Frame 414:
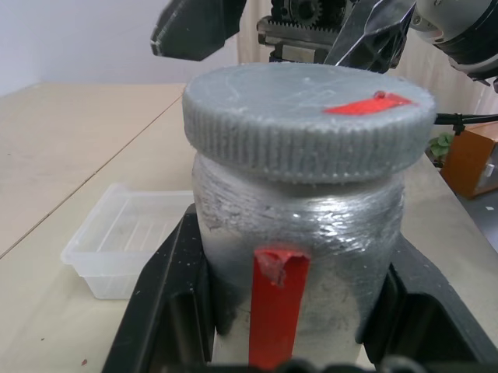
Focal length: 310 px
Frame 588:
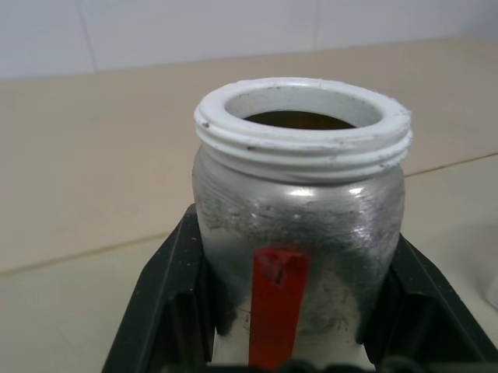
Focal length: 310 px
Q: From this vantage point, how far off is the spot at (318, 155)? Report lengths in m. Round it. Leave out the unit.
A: 0.05
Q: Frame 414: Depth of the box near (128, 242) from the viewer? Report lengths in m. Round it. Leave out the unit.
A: 0.25
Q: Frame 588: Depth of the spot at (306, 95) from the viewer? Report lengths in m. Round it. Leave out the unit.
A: 0.07
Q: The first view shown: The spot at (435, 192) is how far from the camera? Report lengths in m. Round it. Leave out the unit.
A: 0.31
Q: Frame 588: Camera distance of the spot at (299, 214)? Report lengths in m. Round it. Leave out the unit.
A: 0.05
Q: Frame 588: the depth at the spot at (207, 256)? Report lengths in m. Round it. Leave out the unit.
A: 0.06
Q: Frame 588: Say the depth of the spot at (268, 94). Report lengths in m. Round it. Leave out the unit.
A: 0.07
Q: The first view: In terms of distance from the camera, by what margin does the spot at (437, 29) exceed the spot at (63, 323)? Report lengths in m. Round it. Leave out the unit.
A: 0.03
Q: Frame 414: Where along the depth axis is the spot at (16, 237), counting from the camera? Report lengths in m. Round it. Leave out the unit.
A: 0.27
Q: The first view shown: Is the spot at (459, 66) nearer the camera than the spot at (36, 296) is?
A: nope
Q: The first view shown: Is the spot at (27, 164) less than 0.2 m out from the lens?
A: nope
